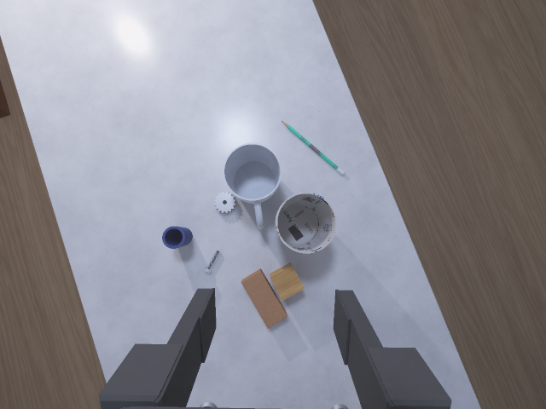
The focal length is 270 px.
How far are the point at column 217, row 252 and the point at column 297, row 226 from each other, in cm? 14.3 cm
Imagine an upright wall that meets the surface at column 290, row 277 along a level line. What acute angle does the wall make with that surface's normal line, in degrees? 0 degrees
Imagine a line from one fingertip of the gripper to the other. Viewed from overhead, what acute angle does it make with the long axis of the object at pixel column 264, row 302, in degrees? 59 degrees
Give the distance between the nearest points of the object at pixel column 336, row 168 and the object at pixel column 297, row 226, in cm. 8.0 cm
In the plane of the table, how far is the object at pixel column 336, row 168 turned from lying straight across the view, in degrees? 41 degrees
